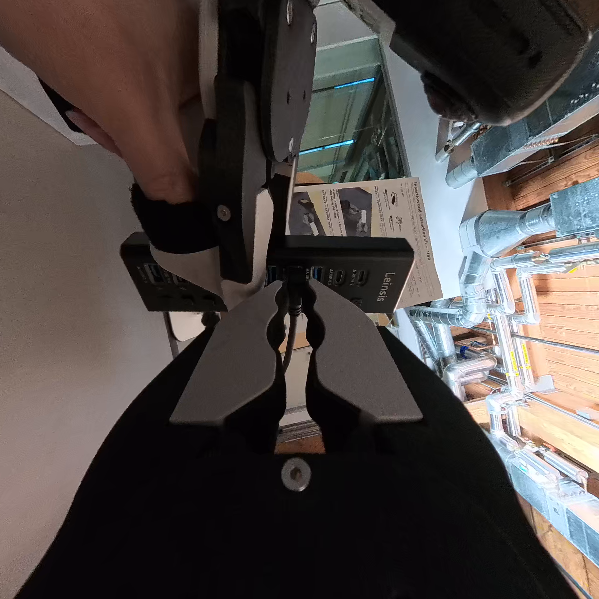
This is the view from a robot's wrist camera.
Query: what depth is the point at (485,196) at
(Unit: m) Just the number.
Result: 2.759
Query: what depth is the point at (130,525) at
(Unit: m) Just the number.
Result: 0.044
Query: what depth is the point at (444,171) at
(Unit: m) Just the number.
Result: 2.748
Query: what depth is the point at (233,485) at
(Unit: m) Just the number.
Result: 0.049
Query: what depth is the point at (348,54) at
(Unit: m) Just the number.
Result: 2.836
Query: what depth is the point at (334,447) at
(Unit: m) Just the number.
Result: 0.222
